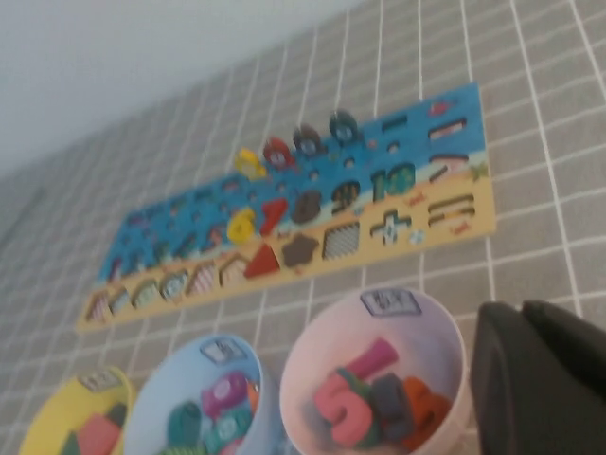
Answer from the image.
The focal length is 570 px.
Is the separation between the spot at pixel (417, 410) and the camera under 20 centimetres? Yes or no?
No
From the camera, how far is the spot at pixel (200, 301)? I need it in cm.
53.7 centimetres
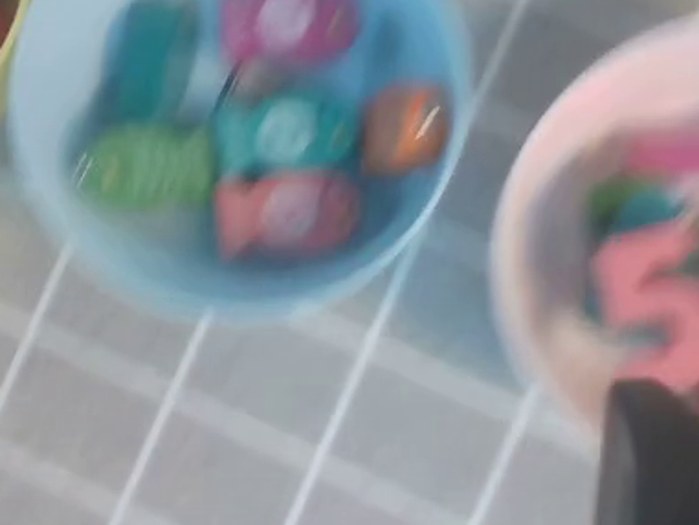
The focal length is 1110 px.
Is the separation between the blue bowl at pixel (70, 74) and the camera under 70 centimetres? Yes or no?
Yes
From the camera, how far is the spot at pixel (466, 522)? I need it in cm.
31.6 centimetres
